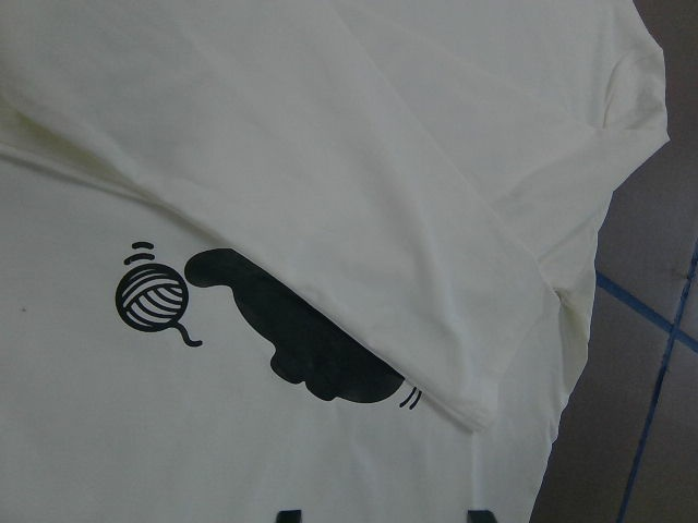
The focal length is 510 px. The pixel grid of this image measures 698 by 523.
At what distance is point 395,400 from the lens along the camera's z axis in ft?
1.025

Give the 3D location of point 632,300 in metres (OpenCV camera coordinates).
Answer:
(0.250, 0.032, 0.449)

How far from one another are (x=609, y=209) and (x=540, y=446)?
200 mm

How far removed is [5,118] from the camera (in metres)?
0.197

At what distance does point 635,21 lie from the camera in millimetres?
416

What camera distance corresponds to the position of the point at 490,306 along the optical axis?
347mm

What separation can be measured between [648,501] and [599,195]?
1.039 feet

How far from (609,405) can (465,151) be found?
274 millimetres

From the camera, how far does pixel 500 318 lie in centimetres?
35.4

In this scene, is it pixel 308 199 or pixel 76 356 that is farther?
pixel 308 199

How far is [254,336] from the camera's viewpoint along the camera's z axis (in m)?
0.260

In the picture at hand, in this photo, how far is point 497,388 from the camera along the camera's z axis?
1.181ft

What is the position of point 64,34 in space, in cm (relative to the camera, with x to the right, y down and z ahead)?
(-11.6, -9.4, 20.5)

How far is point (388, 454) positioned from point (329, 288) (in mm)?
116

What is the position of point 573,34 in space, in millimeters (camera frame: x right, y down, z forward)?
(166, -172, 377)

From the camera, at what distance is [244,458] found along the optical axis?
262 millimetres

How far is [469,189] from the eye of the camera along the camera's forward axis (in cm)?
33.0

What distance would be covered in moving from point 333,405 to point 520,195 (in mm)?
196

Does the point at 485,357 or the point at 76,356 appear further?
the point at 485,357

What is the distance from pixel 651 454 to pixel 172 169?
509mm

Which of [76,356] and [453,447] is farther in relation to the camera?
[453,447]

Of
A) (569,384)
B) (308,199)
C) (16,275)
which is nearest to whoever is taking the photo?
(16,275)

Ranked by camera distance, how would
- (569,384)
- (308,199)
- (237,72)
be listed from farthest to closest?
(569,384) > (308,199) > (237,72)
